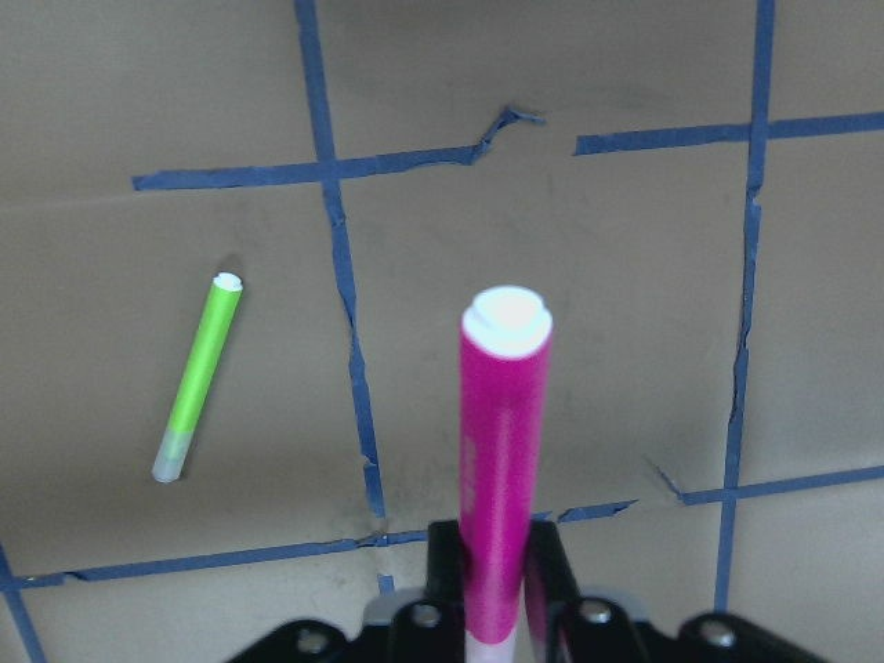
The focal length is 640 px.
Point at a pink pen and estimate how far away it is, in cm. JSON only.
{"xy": [507, 321], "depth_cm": 10.4}
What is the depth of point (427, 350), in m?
0.381
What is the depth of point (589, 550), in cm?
43.9
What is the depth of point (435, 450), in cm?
40.3
